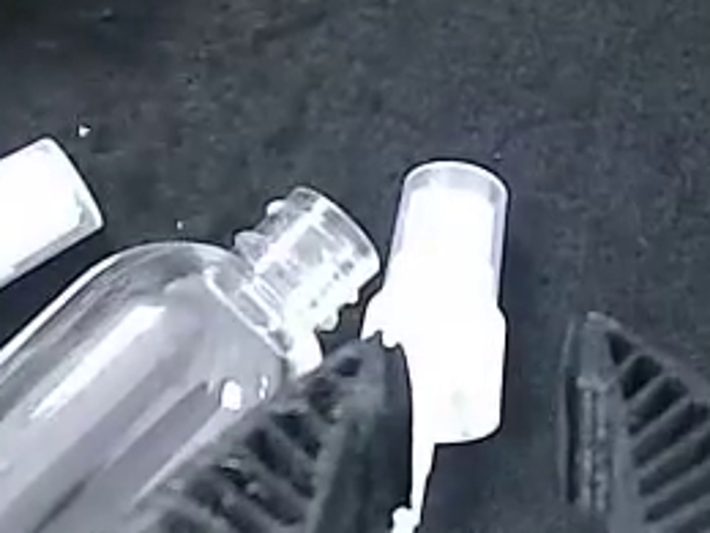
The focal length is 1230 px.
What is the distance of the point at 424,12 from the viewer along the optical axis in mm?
223

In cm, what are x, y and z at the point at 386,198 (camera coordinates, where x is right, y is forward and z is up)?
(0.5, 20.7, 1.1)

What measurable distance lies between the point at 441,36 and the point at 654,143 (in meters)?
0.043

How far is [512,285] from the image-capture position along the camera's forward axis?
198 mm

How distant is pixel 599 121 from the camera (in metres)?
0.210

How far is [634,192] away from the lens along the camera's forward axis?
203 millimetres

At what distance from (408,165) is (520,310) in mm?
32

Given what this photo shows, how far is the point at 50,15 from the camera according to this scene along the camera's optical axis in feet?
0.756

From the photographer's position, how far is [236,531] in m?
0.114

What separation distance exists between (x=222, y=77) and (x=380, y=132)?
0.099ft

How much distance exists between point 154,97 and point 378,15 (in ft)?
0.137

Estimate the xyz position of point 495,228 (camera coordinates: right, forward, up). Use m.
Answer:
(0.022, 0.192, 0.006)

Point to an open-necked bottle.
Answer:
(39, 474)

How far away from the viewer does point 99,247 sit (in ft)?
0.684

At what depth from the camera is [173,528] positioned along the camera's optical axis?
4.51 inches
